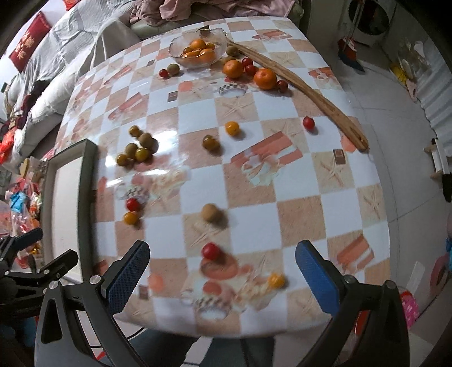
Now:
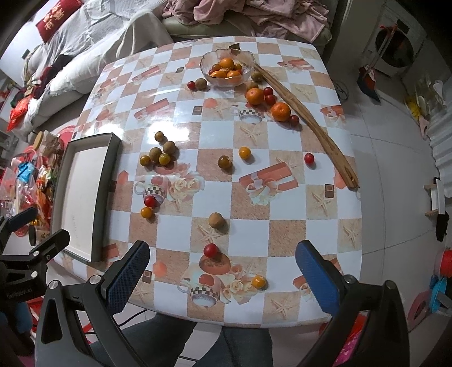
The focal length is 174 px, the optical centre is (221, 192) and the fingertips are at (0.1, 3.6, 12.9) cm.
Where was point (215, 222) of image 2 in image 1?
[209, 215]
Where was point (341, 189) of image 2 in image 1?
[352, 153]
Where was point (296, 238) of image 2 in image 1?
[313, 219]
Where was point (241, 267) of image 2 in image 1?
[251, 266]
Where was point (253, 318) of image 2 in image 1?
[276, 324]
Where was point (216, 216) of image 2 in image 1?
[210, 208]
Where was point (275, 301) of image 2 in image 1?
[300, 299]
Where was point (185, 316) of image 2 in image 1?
[193, 333]
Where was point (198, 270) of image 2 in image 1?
[200, 278]
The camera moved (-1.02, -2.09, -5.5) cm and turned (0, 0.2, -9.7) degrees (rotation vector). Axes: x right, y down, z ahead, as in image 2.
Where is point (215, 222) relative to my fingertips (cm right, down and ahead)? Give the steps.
In image 1: (209, 215)
Lens distortion: small
Corrected for the turn = (209, 215) rotated by (0, -0.2, 9.7) degrees = (205, 213)
Shift in x = 205 − 215 = -10 px
Pixels from centre = 205 − 221 = -16 px
Depth = (focal length × move right − pixels from centre × move ahead) ÷ shift = (174 × (-1.02) − (-16) × (-5.5)) ÷ (-10) = (-177.48 − 88) ÷ (-10) = -265.48 ÷ (-10) = 26.5 cm
Right of the camera = (x − centre x) × depth ÷ focal length = (215 − 221) × 26.5 ÷ 174 = -0.9 cm
Down from the camera = (y − centre y) × depth ÷ focal length = (222 − 192) × 26.5 ÷ 174 = 4.6 cm
Offset = (right, down, depth) − fingertips = (-0.9, 4.6, 26.5) − (0.1, 3.6, 12.9) = (-1.0, 1.0, 13.6) cm
Would the fingertips close on that exact spot? no
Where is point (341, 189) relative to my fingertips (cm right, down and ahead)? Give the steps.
In image 1: (352, 153)
Lens distortion: too large to triangulate
Depth ≈ 27.1 cm
Right of the camera ≈ 22.6 cm
Down from the camera ≈ -0.7 cm
Offset = (right, down, depth) − fingertips = (22.6, -0.7, 27.1) − (0.1, 3.6, 12.9) = (22.5, -4.3, 14.2) cm
Would the fingertips close on that exact spot? no
